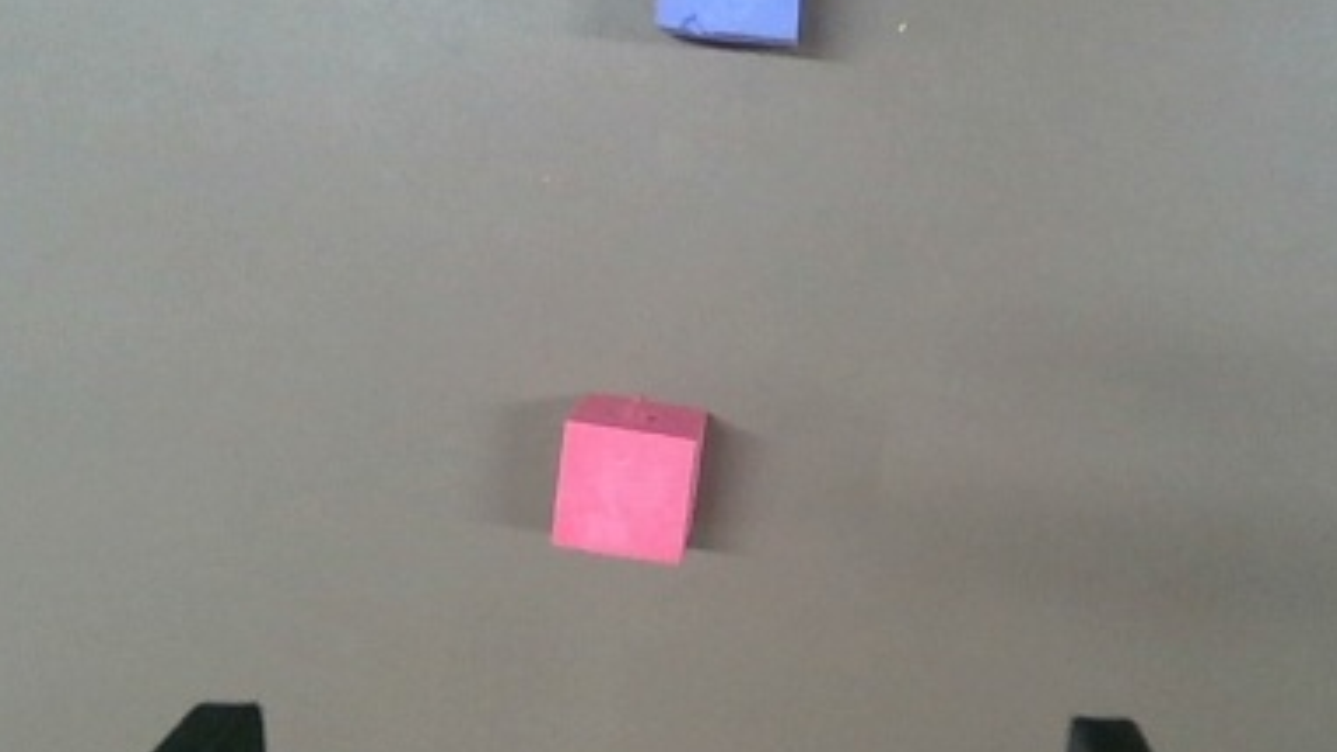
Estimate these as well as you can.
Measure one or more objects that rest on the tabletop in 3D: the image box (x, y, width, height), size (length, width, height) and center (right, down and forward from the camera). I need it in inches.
1. pink cube: [553, 395, 157, 168], [2.5, 2.4, 2.3], [-0.6, 1.8, 25.5] in

